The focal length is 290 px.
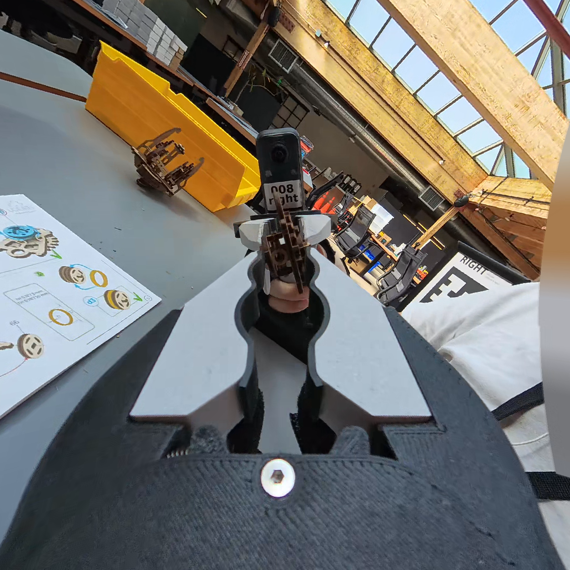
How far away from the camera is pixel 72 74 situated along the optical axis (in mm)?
556

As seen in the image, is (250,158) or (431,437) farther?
(250,158)

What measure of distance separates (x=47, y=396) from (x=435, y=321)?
1.356 ft

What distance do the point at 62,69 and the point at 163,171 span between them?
15.55 inches

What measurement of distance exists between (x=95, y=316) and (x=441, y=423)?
21.8cm

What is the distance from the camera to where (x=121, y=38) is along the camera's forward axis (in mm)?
2213

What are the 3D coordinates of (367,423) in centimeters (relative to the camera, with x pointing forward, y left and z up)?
(6.4, -1.8, -3.0)

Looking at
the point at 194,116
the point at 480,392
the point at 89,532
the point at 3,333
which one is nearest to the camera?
the point at 89,532

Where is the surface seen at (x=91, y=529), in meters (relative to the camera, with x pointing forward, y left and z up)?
(0.046, 0.030, -0.038)

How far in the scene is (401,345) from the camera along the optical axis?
0.08m

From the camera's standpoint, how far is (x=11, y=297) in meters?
0.17

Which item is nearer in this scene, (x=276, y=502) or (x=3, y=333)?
(x=276, y=502)

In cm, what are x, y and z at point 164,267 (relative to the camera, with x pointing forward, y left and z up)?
(30.1, 12.5, 1.8)

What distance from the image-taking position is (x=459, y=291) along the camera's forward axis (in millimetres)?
794

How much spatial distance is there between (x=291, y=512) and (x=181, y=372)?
41 mm

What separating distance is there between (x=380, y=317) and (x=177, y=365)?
6.1cm

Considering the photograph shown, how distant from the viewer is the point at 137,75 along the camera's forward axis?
1.422 feet

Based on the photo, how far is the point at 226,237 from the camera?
475 millimetres

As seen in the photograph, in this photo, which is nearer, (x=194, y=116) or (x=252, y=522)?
(x=252, y=522)

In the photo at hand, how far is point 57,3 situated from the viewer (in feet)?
5.38

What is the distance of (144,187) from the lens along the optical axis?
40.5 centimetres

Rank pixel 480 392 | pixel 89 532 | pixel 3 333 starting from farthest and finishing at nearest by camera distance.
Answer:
pixel 480 392, pixel 3 333, pixel 89 532
